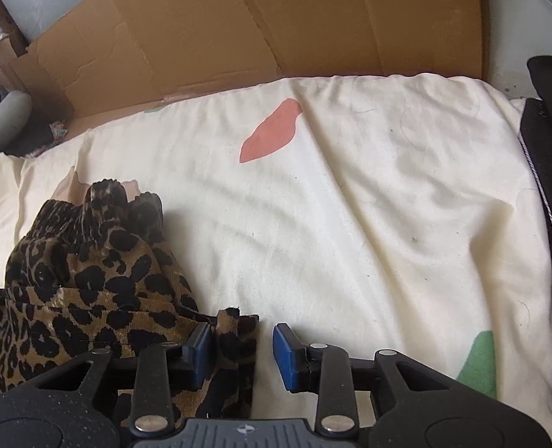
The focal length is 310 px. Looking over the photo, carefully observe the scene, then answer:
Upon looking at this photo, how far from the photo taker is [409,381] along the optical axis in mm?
75

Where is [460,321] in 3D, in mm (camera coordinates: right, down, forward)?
(82, 40, 117)

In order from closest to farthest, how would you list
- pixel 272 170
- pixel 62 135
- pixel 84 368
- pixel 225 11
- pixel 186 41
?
1. pixel 84 368
2. pixel 272 170
3. pixel 225 11
4. pixel 186 41
5. pixel 62 135

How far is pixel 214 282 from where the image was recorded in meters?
0.186

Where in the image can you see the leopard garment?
[80, 291]

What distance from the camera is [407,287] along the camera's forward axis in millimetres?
142

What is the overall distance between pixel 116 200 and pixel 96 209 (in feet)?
0.052

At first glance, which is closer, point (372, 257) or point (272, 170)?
point (372, 257)

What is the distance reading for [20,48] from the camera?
16.89 inches

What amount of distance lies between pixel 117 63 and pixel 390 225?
1.567 feet

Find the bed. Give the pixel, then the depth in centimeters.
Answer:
(336, 224), 17.9 centimeters

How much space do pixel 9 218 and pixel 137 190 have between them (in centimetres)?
27.7

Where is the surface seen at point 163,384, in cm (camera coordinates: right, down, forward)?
(-2.7, 3.8, 6.5)

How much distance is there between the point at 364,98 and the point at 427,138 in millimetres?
75

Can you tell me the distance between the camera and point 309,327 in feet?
0.496

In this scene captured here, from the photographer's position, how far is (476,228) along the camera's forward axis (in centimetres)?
13.8

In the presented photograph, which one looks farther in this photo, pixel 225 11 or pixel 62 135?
pixel 62 135

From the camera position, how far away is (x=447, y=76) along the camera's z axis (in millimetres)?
256

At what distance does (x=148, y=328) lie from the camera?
13.6 cm
